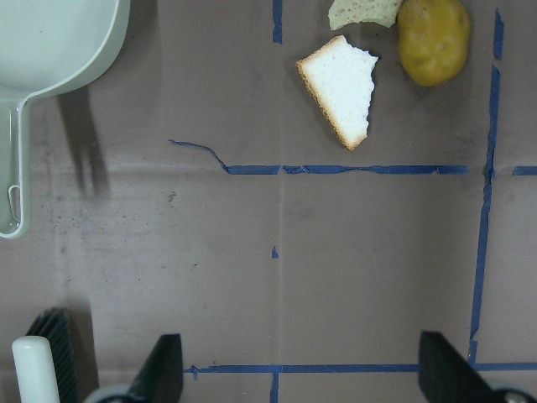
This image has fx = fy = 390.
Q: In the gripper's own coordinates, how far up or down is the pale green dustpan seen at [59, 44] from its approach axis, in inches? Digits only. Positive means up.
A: 7.7
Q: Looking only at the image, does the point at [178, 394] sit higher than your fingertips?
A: no
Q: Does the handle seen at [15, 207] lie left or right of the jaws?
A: left
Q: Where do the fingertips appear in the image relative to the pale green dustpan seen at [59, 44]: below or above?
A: below
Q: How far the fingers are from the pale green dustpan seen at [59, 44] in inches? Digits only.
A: 16.1
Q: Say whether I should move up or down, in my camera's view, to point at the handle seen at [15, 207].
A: up
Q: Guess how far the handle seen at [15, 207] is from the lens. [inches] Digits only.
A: 14.8
